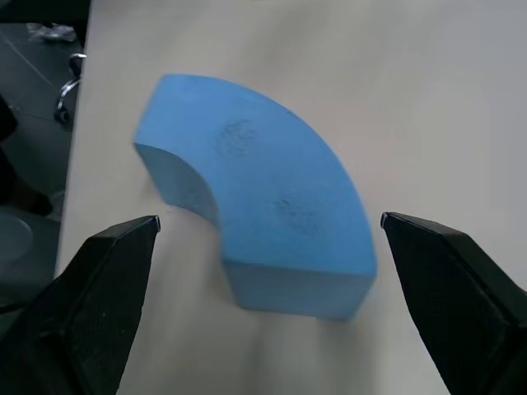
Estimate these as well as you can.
How much is the width of the light blue curved foam block located at (263,189), in m? Answer in JSON.
Answer: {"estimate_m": 0.049}
The light blue curved foam block located at (263,189) is how far from the camera, in m? Answer in JSON.
Answer: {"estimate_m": 0.109}
how long the light blue curved foam block located at (263,189) in real life
(Unit: m) Answer in JSON.
Answer: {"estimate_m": 0.121}
